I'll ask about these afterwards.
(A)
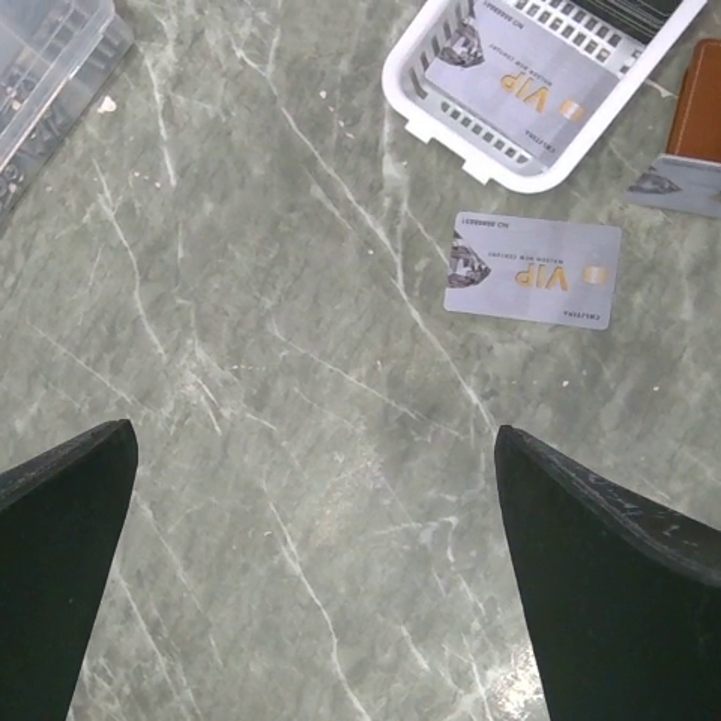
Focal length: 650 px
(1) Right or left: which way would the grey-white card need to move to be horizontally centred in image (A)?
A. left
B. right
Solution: A
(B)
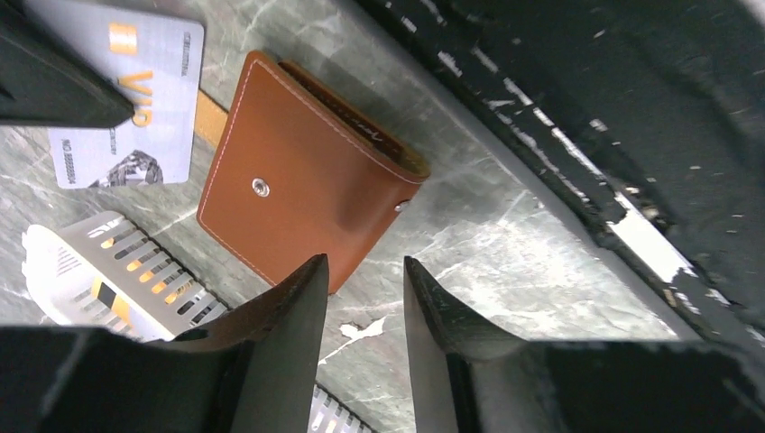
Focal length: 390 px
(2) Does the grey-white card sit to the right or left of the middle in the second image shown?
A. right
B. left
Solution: B
